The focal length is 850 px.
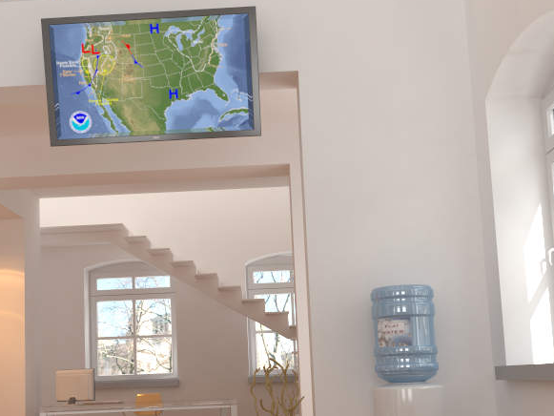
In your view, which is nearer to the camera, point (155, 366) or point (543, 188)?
point (543, 188)

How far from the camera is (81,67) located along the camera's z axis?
18.1ft

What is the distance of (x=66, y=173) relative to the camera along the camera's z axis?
8.07 meters

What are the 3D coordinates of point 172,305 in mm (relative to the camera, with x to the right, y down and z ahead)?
(-1515, 1411, 12090)

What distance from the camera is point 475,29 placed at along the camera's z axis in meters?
5.54

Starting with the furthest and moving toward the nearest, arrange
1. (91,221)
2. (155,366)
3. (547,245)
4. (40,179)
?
(155,366)
(91,221)
(40,179)
(547,245)

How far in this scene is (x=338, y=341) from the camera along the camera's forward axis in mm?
5354

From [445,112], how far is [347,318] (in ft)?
4.91

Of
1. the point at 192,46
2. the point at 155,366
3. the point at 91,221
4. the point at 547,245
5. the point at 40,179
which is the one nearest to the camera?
the point at 547,245

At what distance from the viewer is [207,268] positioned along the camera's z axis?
11.9 metres

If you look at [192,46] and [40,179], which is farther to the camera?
[40,179]

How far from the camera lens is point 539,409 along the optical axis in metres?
4.45

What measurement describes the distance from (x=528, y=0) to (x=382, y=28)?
1426 mm

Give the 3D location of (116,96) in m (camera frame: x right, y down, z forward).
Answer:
(-1.05, -0.72, 5.52)

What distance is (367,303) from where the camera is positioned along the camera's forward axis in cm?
540

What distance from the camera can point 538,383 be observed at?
445 centimetres

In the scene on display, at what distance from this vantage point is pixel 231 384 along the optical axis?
455 inches

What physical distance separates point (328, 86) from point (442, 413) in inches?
87.8

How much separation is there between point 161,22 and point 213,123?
72 centimetres

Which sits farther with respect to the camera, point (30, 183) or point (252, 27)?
point (30, 183)

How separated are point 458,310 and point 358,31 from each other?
196 centimetres

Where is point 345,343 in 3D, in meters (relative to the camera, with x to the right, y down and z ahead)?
(0.43, 0.86, 5.35)

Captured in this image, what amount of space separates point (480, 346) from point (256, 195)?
275 inches
